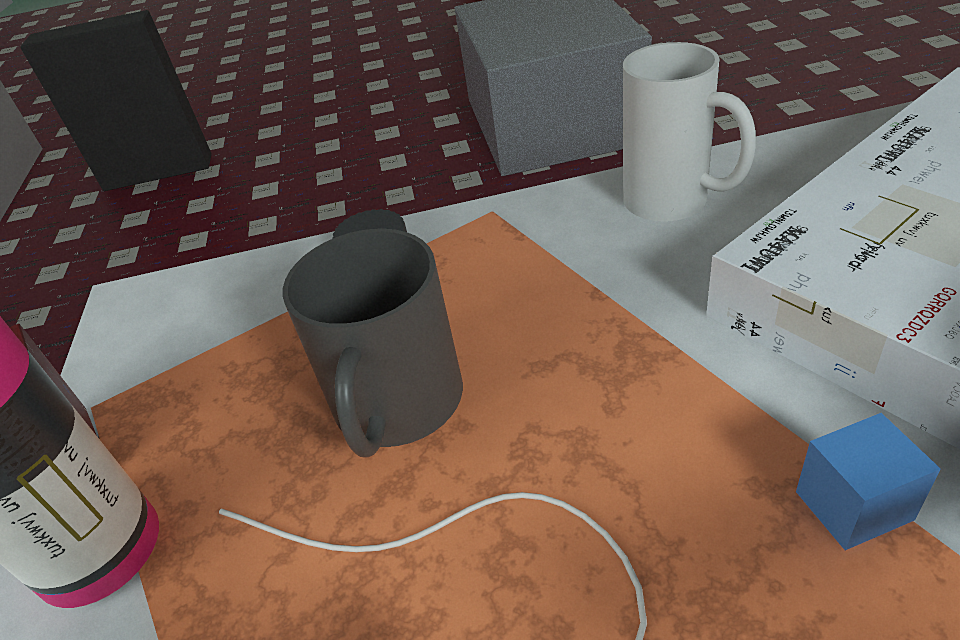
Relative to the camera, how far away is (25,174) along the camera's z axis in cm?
251.9

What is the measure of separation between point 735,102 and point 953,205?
5.90 inches

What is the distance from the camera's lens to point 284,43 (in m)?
3.170

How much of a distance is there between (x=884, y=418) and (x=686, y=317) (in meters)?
0.153

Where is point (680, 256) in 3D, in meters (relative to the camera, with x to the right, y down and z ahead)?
(0.148, -0.047, 0.524)

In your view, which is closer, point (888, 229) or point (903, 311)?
point (903, 311)

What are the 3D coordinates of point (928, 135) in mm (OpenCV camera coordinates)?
(318, -131, 503)

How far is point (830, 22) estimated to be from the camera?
2548 millimetres

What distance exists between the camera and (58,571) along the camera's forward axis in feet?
1.162

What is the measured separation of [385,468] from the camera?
0.416 metres

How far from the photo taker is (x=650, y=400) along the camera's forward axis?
0.426 metres

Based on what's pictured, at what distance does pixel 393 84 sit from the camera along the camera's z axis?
267.8 centimetres

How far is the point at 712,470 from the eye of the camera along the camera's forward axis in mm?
384

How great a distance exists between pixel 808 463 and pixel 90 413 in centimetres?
45.2

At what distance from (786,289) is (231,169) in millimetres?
2240

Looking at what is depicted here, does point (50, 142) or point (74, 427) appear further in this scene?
point (50, 142)
